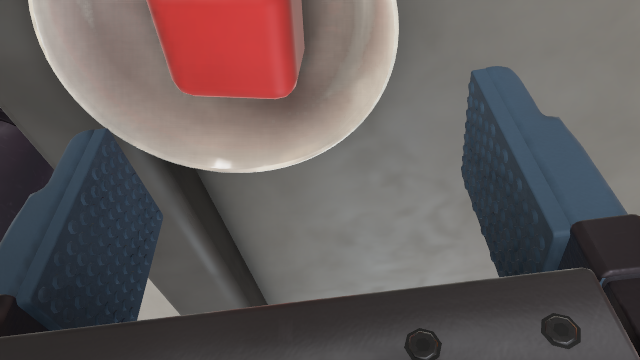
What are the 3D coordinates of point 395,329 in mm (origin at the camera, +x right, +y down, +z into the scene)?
(10, 21, 63)

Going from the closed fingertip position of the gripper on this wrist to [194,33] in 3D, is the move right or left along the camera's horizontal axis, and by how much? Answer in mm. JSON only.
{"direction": "left", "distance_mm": 32}

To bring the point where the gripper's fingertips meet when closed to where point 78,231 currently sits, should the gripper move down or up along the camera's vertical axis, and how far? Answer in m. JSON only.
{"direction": "down", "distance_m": 0.020}

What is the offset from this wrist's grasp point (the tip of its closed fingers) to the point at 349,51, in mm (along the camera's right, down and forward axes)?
(18, -40, 41)

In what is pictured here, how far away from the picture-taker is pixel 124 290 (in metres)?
0.118

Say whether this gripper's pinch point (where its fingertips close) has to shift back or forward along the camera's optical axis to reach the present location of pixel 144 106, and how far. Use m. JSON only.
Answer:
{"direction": "forward", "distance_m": 0.044}

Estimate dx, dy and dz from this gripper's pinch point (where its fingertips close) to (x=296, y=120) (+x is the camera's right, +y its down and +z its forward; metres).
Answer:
(-0.003, -0.016, 0.055)

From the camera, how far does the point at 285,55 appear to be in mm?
146

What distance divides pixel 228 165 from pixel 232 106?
0.090 feet

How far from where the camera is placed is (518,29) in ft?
0.630

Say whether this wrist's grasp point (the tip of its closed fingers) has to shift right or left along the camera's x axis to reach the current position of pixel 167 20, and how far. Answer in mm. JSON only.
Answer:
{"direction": "left", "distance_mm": 40}

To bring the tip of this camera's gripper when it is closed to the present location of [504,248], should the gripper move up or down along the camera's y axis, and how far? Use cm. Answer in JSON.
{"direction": "down", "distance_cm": 2.4}

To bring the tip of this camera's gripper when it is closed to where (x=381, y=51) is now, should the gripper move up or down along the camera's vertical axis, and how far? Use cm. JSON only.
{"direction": "up", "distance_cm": 3.4}

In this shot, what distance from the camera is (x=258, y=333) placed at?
66 millimetres

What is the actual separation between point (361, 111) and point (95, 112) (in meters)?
0.093

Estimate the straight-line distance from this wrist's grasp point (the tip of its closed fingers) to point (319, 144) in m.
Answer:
0.046

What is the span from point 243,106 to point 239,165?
0.091 ft

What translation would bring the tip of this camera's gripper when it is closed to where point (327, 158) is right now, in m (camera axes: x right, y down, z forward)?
(0.011, -0.003, 0.112)

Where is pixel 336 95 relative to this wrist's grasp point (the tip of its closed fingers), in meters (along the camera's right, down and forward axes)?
(0.013, -0.025, 0.046)

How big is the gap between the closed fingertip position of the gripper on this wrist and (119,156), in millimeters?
49
